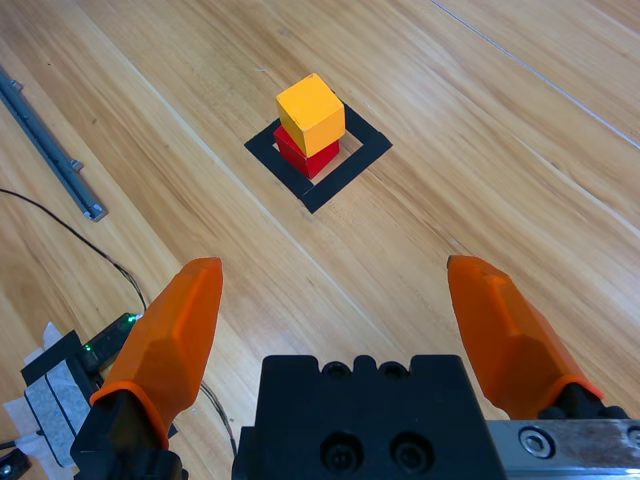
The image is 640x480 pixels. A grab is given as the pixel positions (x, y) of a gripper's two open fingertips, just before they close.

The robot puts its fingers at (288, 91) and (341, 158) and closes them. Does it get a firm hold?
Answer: Yes

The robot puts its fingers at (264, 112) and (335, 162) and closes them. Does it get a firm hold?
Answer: Yes

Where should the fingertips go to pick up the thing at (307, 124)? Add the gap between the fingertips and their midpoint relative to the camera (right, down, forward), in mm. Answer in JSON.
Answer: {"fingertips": [[271, 100], [326, 171]], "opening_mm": 85, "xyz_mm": [-18, -95, 326]}

